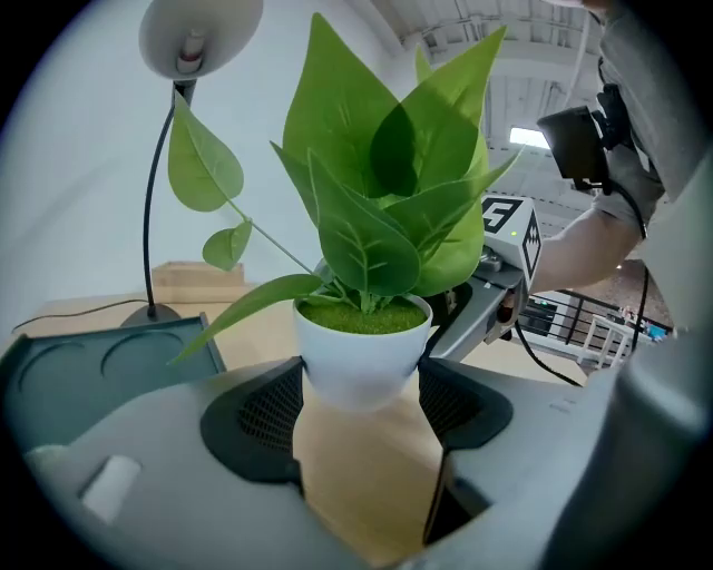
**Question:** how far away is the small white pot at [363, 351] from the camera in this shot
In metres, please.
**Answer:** approximately 0.064 m

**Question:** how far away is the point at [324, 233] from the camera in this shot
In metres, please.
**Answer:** approximately 0.063 m

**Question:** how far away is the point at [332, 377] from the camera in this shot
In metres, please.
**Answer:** approximately 0.072 m

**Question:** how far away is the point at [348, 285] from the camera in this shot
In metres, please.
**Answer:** approximately 0.076 m

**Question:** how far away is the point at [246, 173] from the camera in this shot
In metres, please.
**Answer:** approximately 0.423 m

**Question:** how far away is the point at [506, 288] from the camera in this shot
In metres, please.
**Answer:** approximately 0.105 m

